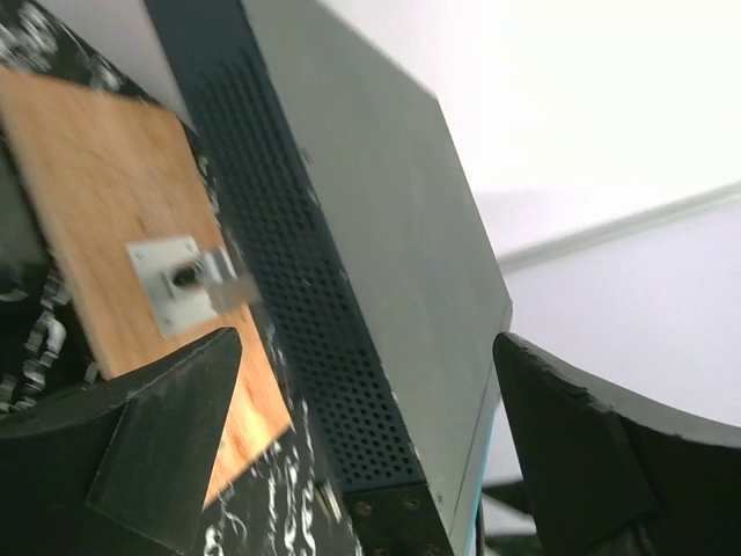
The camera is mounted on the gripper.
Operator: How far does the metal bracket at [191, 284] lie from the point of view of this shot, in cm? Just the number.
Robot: 46.6
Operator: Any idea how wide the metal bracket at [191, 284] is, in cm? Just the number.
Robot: 9.0
